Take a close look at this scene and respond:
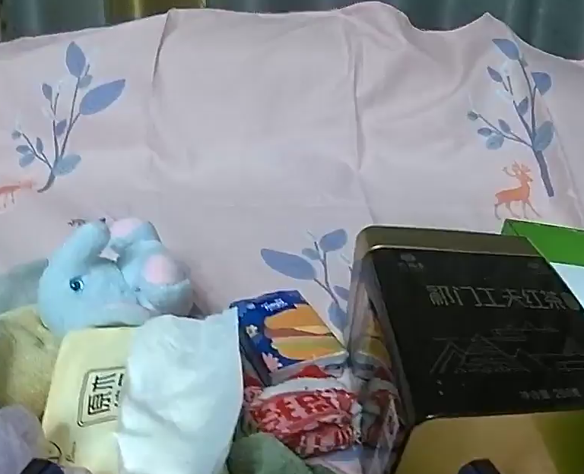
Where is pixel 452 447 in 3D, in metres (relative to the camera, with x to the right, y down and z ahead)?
(0.066, 0.082, 0.168)

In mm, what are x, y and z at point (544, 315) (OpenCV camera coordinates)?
(128, 34, 210)

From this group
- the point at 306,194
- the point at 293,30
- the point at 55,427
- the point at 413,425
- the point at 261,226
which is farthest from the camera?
the point at 293,30

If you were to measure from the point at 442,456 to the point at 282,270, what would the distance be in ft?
0.787

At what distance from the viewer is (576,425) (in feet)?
0.541

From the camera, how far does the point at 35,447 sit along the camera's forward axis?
0.152m

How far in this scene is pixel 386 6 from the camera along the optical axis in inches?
22.87

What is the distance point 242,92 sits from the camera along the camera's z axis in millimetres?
546

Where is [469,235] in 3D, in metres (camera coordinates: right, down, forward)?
(0.110, -0.005, 0.280)

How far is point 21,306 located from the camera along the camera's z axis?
0.306m

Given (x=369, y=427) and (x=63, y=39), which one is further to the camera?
(x=63, y=39)

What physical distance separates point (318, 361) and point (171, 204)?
0.927 feet

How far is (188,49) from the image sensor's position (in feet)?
1.803

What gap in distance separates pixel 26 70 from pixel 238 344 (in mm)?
543

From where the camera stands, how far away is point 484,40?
0.575 meters

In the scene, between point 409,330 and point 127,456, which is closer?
point 127,456

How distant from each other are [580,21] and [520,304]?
104.1 centimetres

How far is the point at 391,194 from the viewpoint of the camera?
0.514 m

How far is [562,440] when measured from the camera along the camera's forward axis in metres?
0.170

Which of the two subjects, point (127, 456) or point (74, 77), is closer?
point (127, 456)

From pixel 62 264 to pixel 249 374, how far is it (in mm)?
132

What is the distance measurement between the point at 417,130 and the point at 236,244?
0.269 meters

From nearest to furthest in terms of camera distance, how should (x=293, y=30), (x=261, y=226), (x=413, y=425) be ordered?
1. (x=413, y=425)
2. (x=261, y=226)
3. (x=293, y=30)
